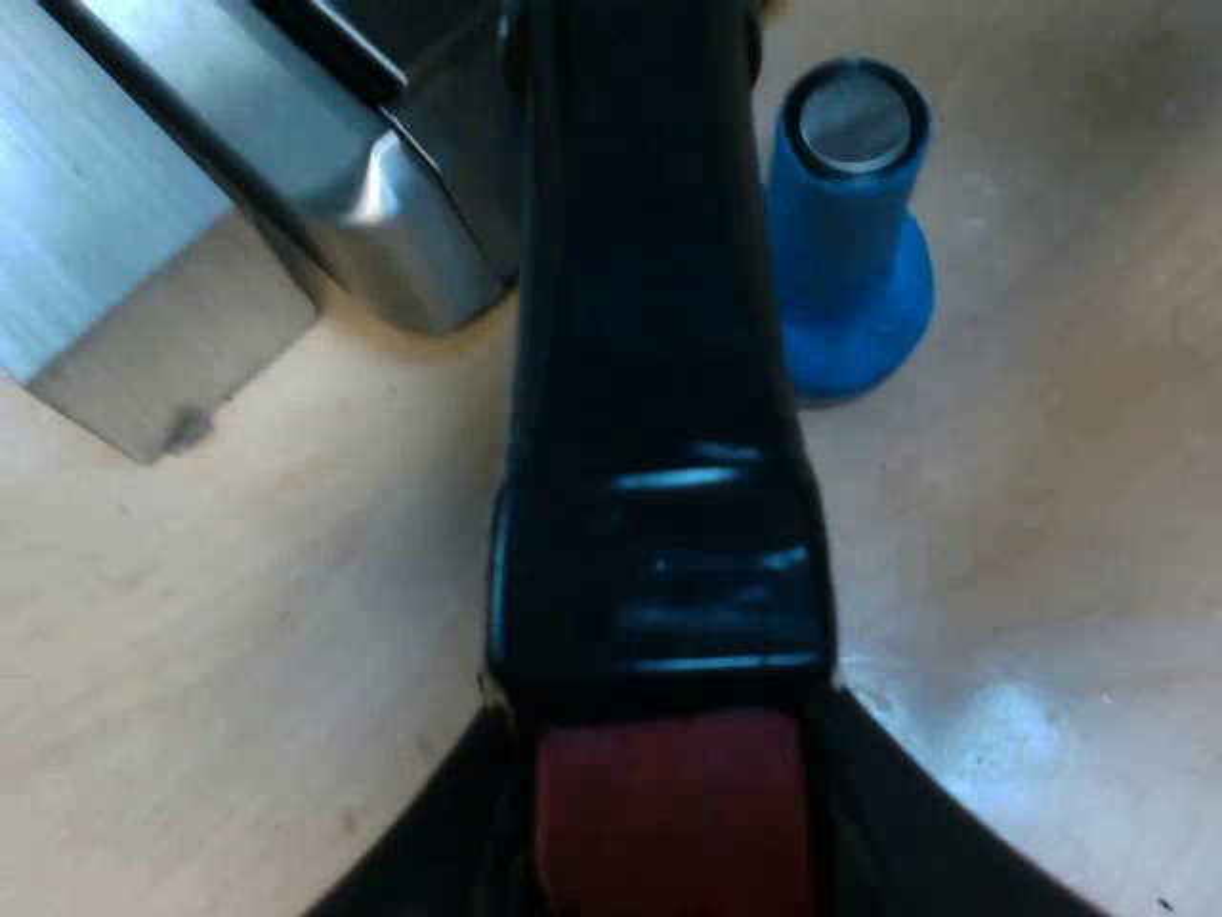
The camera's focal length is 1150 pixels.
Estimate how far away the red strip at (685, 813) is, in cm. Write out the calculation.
True size: about 1.9 cm
Edge pixels: (537, 813), (806, 813)
Size in pixels = 806 - 537 = 269 px
Depth = focal length * true size / size in pixels = 1150 * 1.9 / 269 = 8.1 cm
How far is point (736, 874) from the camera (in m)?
0.080
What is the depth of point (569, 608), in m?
0.084
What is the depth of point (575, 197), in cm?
10.2
